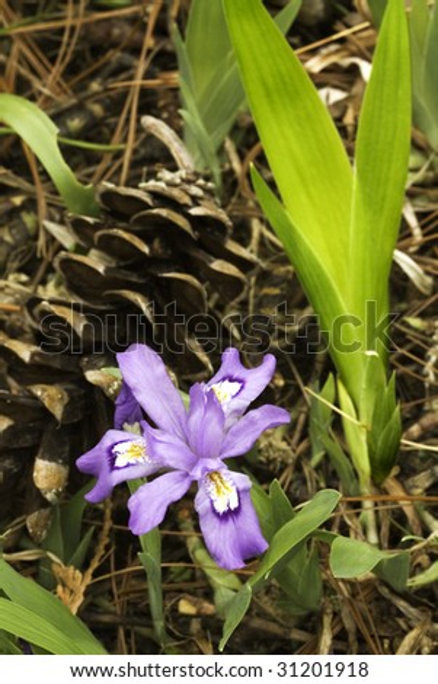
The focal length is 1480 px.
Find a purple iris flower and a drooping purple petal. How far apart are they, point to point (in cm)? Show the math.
Purple iris flower: pixel (188, 450), depth ≈ 34.5 cm
Drooping purple petal: pixel (230, 526), depth ≈ 33.4 cm
Difference in the image plane ≈ 1.9 cm
Depth difference = 34.5 - 33.4 = 1.1 cm
Straight-line distance = √(difference in the image plane² + depth difference²) = √(1.9² + 1.1²) = 2.2 cm
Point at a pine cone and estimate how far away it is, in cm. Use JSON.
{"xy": [149, 271], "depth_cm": 39.7}
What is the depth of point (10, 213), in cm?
45.4
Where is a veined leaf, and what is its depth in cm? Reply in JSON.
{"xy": [316, 285], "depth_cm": 37.8}
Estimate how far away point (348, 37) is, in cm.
46.9
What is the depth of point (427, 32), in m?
0.43
